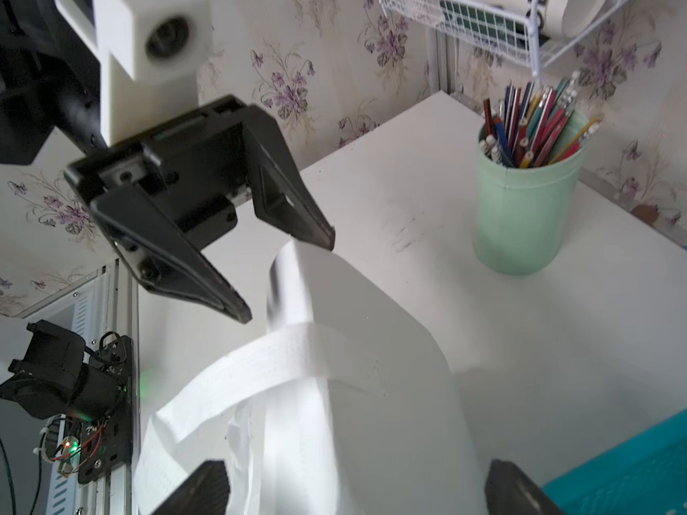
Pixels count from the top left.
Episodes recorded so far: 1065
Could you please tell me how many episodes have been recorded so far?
So far, 1065 episodes have been recorded.
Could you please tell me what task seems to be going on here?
A robot arm appears to be handling a white bag over a white table.
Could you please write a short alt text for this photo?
Robot gripper reaching toward a white bag on a table beside a green pencil holder.
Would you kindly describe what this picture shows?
A black and white robot gripper is poised near a white bag with a strap-like handle on a white table, with a pale green container of pencils, a teal basket and floral wallpaper also in view.
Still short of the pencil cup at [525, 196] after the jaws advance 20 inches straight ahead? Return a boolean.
false
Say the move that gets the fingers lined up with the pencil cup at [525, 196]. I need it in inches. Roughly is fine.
Translate 7 inches to the right and 1 inch up.
